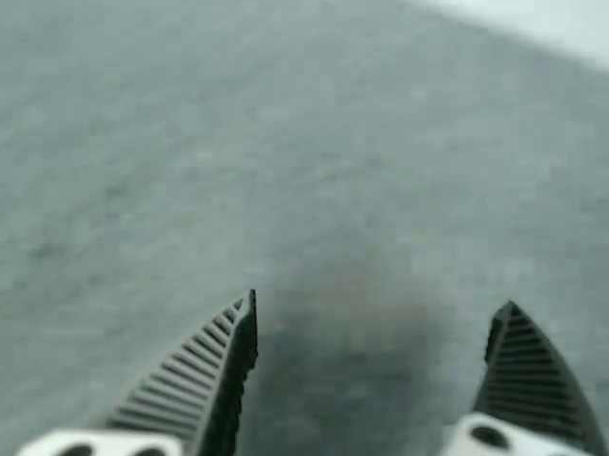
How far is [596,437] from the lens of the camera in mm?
76

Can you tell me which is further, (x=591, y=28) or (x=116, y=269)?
(x=591, y=28)

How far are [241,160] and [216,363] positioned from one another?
0.363 feet

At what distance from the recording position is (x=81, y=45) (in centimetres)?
19.1

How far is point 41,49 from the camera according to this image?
0.18 meters

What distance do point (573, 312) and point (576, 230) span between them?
42 mm

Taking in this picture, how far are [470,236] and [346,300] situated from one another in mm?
69

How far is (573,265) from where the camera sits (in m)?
0.21

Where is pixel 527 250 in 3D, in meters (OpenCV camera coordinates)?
(0.104, 0.011, 0.207)

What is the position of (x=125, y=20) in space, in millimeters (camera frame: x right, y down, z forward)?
(-85, -98, 204)

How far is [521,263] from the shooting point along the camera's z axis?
0.668ft

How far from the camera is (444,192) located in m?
0.21

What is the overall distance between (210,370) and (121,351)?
0.07m

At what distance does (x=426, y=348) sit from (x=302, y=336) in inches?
2.05

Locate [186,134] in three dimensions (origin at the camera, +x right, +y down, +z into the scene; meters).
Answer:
(-0.051, -0.041, 0.188)

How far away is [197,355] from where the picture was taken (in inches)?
3.82

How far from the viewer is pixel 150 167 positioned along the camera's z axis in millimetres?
178

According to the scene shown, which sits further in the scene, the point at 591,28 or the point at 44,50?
the point at 591,28

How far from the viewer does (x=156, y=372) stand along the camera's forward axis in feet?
0.30

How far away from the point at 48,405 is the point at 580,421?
0.484 feet
